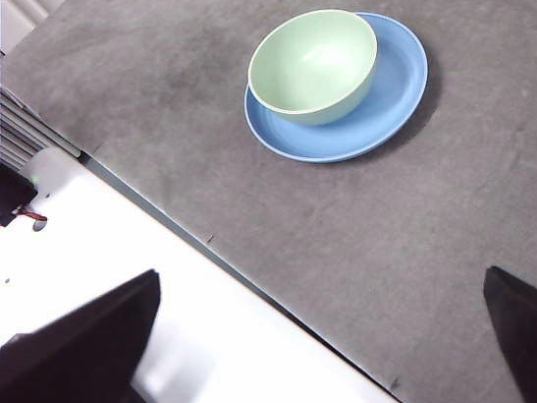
Input: If the picture stays fixed, which way must the frame move to put the blue plate @ <394, 88> in the centre, left or right?
Output: right
Input: To move the blue plate @ <394, 88> closer to the middle of the picture, which way would it have to go, right or left?
Output: left
